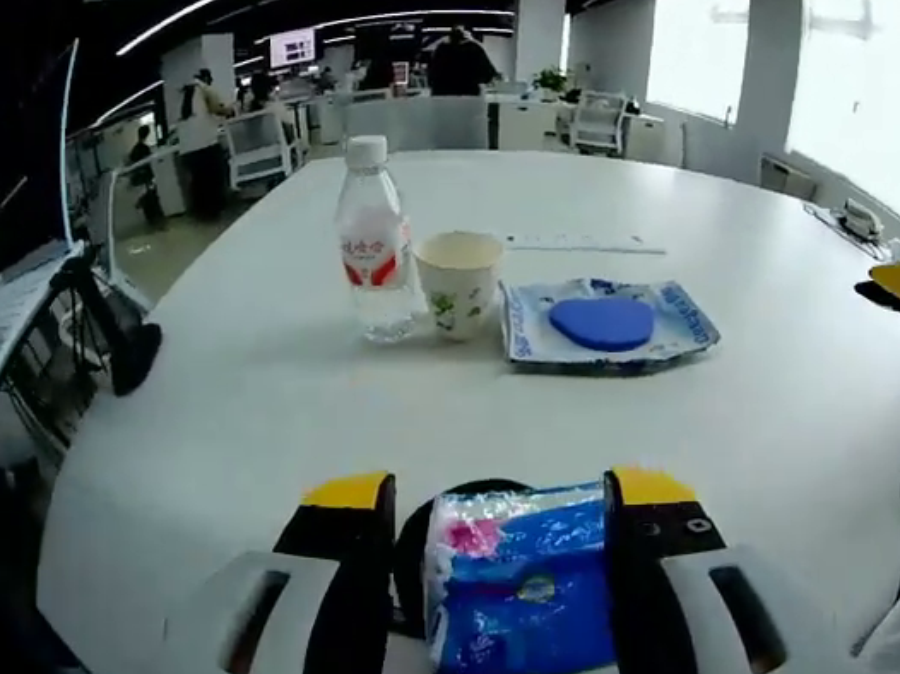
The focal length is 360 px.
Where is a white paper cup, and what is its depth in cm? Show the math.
Pixel: (464, 310)
Opposite edges: (442, 336), (462, 232)
Apparent size = √((462 − 442)² + (336 − 232)²) = 106 px
Real size ≈ 9.3 cm
Distance = focal length × real size ÷ apparent size = 360 × 9.3 ÷ 106 = 31.6 cm
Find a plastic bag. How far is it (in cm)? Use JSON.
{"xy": [517, 603], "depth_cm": 12.5}
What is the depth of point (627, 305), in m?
0.36
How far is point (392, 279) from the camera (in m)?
0.27
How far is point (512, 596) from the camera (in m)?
0.13
